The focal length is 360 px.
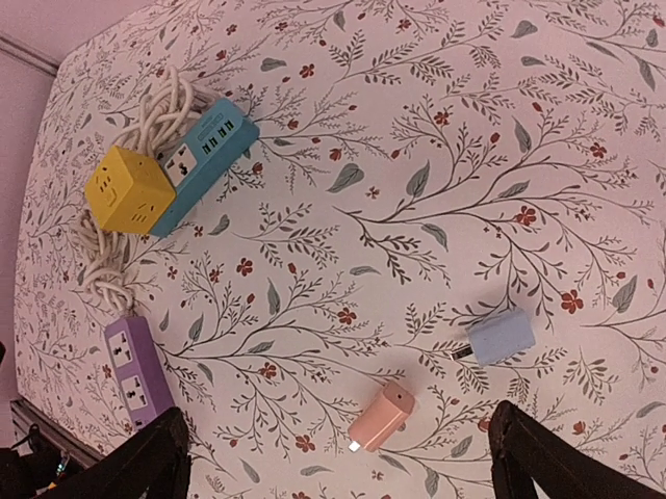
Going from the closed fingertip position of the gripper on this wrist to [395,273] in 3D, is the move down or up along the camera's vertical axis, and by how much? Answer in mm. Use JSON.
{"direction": "up", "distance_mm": 32}

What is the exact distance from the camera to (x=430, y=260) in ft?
0.88

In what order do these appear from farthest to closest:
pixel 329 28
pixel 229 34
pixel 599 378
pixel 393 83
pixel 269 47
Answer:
1. pixel 229 34
2. pixel 269 47
3. pixel 329 28
4. pixel 393 83
5. pixel 599 378

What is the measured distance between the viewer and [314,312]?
0.29 metres

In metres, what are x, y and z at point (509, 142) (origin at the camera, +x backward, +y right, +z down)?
(-0.255, 0.141, -0.085)

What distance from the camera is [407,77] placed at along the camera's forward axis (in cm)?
28.9

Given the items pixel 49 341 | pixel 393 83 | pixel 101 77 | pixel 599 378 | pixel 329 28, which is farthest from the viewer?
pixel 101 77

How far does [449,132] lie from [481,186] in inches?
2.08

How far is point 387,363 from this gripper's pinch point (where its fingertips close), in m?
0.18

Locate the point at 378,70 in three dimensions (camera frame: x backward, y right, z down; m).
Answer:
(-0.299, 0.040, -0.164)

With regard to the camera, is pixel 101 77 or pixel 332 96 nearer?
pixel 332 96

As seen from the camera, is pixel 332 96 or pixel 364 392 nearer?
pixel 364 392

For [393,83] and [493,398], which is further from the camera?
[393,83]

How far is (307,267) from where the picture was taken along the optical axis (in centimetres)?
29.8

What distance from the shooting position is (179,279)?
342 millimetres

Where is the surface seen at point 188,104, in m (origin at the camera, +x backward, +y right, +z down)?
(-0.306, -0.141, -0.139)

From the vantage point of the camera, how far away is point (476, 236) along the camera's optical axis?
0.26 metres

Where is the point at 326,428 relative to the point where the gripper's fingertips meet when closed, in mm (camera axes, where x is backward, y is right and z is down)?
(-183, -8, 102)

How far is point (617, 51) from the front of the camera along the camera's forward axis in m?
0.23

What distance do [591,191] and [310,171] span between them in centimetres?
24.0

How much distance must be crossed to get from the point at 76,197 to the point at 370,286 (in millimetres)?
453

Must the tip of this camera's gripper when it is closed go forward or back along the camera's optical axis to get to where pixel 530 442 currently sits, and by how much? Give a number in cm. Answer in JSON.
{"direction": "back", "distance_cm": 2.5}

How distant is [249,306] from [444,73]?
273mm

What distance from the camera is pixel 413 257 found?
271 millimetres

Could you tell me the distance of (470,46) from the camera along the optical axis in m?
0.27

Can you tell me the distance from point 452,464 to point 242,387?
197 millimetres

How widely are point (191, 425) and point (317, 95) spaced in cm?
35.6
